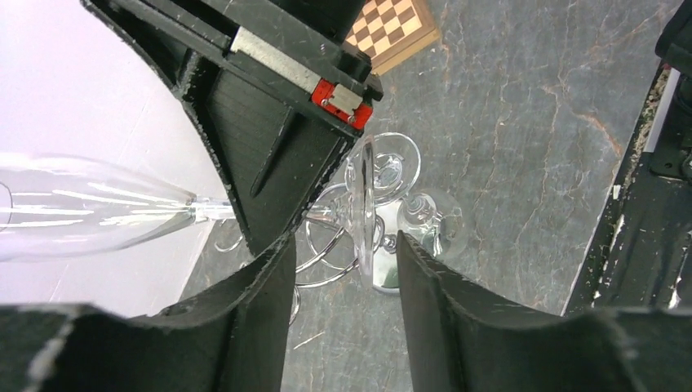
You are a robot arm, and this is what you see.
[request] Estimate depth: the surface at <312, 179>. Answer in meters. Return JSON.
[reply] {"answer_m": 0.143}
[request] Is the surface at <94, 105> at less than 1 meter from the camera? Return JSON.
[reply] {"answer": true}
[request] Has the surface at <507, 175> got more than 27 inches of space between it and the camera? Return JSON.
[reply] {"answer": false}
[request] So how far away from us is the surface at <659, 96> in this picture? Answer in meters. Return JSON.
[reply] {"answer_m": 0.410}
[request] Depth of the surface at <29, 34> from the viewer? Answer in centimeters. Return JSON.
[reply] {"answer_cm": 54.3}
